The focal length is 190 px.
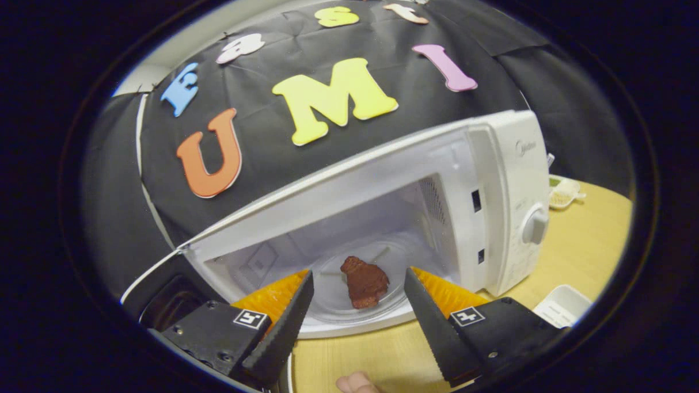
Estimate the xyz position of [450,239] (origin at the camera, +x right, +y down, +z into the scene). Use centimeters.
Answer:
(10.7, 5.1, 17.0)

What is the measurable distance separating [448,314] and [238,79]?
844 mm

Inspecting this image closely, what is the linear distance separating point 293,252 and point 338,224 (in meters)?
0.141

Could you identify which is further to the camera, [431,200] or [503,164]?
[431,200]

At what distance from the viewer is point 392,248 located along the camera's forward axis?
13.64 inches

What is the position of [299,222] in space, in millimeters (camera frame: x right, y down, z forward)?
(-42, 24, 150)

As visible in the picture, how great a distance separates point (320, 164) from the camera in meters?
0.536

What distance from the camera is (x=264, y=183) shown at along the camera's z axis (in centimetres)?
52.4

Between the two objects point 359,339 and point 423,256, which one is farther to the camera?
point 423,256

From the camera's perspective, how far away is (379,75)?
1.612 ft

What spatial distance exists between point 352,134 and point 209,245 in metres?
0.485

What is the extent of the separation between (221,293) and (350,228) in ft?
1.086

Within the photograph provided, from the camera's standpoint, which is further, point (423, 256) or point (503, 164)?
point (423, 256)

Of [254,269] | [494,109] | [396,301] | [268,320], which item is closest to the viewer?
[268,320]

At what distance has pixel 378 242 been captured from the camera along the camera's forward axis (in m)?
0.388

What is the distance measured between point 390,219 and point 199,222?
26.24 inches

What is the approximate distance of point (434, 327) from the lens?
68mm

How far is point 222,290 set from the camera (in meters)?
0.167

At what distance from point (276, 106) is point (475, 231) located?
629 mm

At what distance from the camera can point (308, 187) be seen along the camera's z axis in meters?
0.142

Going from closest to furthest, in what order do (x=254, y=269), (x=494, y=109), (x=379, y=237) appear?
(x=254, y=269) → (x=379, y=237) → (x=494, y=109)

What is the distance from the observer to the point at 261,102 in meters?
0.498

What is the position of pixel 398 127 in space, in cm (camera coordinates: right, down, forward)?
(14.8, -24.1, 51.9)
